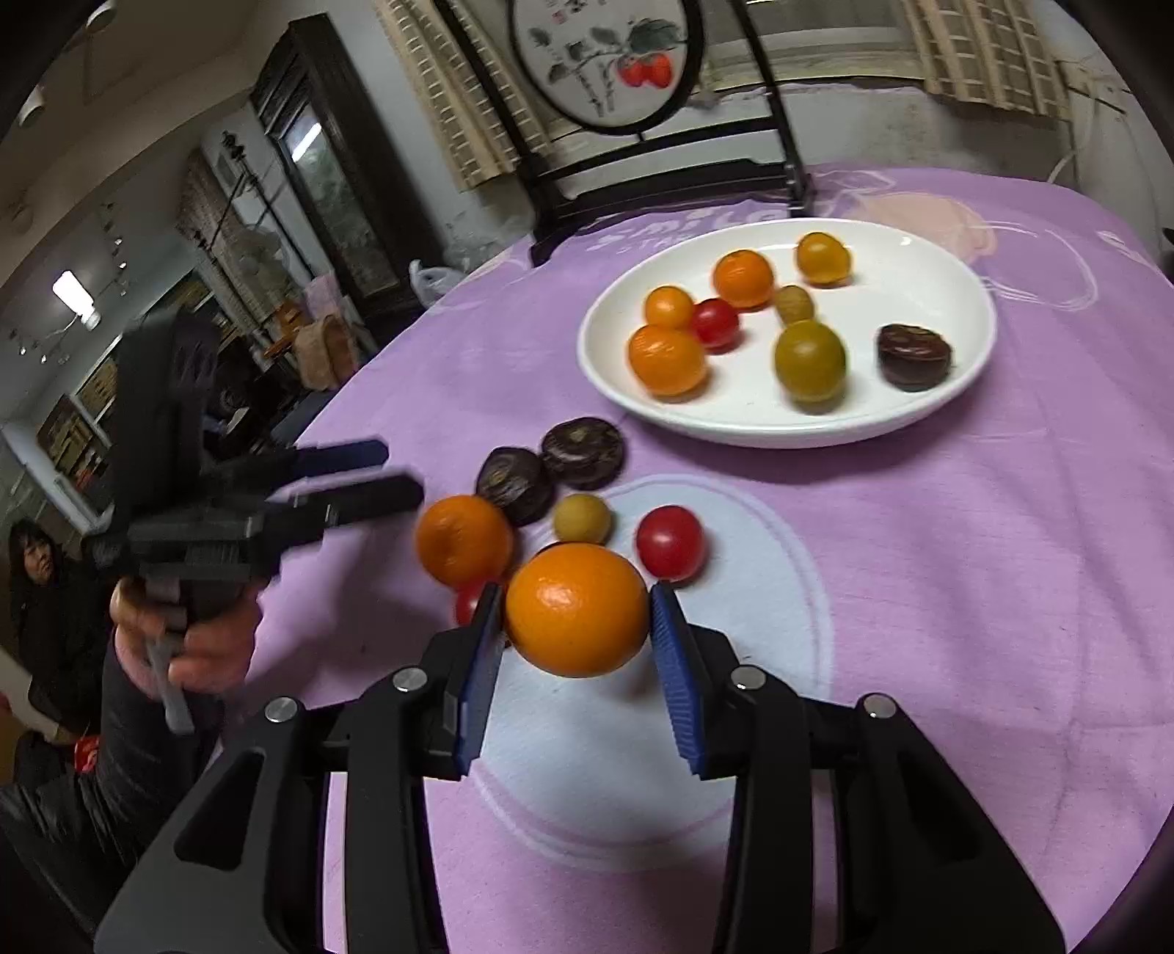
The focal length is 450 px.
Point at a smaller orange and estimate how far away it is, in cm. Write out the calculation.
Pixel: (666, 359)
Edge pixels: (628, 361), (706, 361)
Size in the image = 706 − 628 = 78 px
Physical size ≈ 3.9 cm
Distance from the camera = focal length × physical size / size in the image = 450 × 3.9 / 78 = 22.5 cm
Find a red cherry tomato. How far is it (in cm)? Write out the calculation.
Pixel: (670, 538)
Edge pixels: (662, 506), (679, 581)
Size in the image = √((679 − 662)² + (581 − 506)²) = 77 px
Physical size ≈ 2.9 cm
Distance from the camera = focal length × physical size / size in the image = 450 × 2.9 / 77 = 16.9 cm
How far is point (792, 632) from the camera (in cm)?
13.9
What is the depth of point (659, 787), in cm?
12.0
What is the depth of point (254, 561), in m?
0.109
